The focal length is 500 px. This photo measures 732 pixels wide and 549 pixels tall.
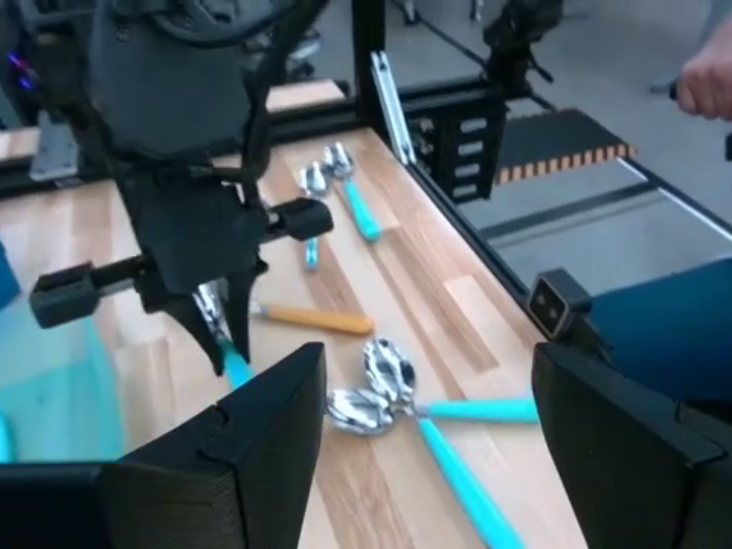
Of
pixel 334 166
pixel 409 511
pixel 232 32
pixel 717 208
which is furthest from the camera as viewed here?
pixel 717 208

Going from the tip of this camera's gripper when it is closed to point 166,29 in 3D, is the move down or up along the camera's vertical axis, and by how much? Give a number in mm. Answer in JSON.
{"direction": "up", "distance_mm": 121}

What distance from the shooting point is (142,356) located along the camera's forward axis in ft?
1.439

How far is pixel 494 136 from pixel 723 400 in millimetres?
506

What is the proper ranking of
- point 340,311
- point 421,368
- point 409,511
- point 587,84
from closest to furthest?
point 409,511, point 421,368, point 340,311, point 587,84

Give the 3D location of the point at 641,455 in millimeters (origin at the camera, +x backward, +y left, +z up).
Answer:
(-67, -39, -25)

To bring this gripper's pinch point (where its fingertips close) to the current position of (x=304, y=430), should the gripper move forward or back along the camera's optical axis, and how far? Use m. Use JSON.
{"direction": "back", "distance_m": 0.022}

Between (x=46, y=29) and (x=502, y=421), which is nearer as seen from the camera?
(x=46, y=29)

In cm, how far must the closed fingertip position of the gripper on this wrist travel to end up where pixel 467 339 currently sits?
34.6

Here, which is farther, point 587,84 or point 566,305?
point 587,84

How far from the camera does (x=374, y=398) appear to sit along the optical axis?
38.3 centimetres

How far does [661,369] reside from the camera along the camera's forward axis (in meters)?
0.626

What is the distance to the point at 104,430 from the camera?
1.267 feet

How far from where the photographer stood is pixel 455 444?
1.214 ft

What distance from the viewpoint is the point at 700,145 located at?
2326mm

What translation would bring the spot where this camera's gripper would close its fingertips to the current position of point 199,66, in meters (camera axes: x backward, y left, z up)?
(-0.109, 0.087, 0.111)

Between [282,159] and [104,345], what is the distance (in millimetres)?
332

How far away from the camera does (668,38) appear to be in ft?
10.885

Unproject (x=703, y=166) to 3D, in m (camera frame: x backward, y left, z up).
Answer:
(-2.196, -1.552, 0.494)

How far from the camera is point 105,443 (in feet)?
1.241

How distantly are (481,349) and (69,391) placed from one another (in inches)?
13.73

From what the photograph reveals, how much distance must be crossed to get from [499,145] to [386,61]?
0.266m

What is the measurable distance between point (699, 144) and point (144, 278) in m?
2.772

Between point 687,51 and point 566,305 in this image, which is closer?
point 566,305

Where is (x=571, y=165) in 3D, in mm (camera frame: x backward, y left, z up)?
(-2197, -928, 493)

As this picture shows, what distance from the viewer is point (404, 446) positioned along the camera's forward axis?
37.1cm

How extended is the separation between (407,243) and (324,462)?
10.24 inches
